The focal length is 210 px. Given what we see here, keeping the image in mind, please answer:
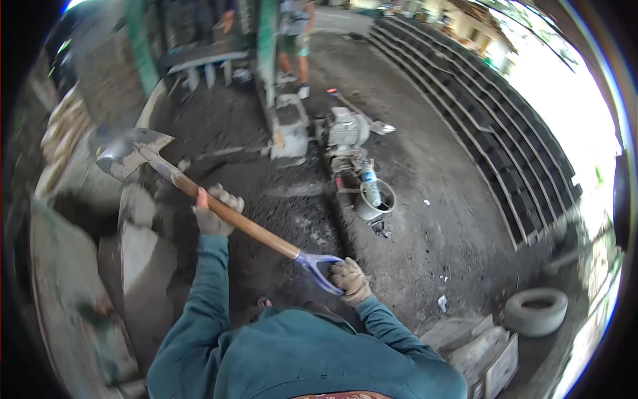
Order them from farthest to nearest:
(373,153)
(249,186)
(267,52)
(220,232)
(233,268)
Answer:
(373,153)
(249,186)
(233,268)
(267,52)
(220,232)

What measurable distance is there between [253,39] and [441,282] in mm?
2130

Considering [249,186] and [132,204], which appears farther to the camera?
[249,186]

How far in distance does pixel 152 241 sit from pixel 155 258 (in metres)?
0.137

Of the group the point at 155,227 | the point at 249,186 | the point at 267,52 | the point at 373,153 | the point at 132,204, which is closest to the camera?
the point at 267,52

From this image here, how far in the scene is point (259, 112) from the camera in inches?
31.18

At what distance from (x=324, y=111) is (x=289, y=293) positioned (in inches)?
69.92

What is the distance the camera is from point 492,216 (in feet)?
5.526

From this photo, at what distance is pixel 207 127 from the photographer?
703 millimetres

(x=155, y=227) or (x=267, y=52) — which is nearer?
(x=267, y=52)

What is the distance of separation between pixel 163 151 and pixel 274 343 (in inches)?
31.14

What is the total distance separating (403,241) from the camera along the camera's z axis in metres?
1.428

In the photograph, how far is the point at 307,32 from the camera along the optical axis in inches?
63.37

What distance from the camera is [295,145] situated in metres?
1.539

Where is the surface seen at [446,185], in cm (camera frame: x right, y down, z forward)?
(131.2, -16.3, 176.4)

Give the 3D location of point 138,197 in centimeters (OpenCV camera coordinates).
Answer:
(-122.5, -2.9, 101.2)

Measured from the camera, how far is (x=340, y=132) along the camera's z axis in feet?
4.351

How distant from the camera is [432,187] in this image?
1.732 meters

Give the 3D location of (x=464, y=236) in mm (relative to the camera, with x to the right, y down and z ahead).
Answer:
(1392, 329, 1544)

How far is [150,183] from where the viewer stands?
48.26 inches

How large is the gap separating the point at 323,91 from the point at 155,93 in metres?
1.919

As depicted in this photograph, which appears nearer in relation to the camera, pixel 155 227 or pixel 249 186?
pixel 155 227

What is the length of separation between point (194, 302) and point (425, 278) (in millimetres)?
1457
